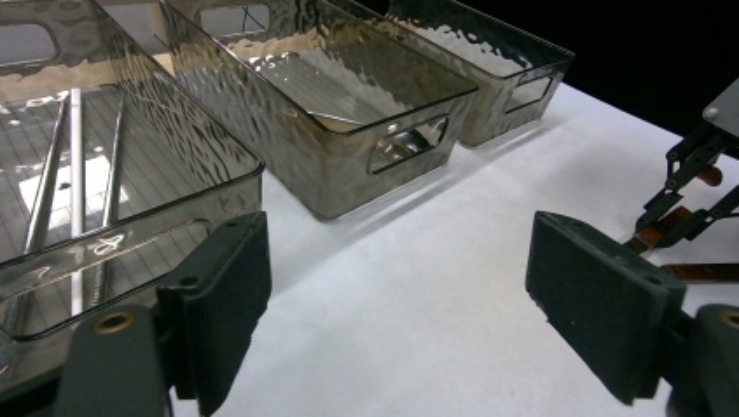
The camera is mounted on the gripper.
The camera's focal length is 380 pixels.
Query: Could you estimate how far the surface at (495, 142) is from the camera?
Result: 15.6 in.
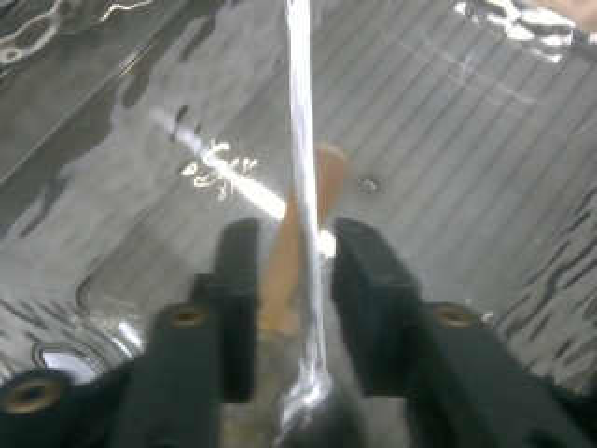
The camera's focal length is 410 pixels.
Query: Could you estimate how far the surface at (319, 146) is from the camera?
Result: 7.7 in.
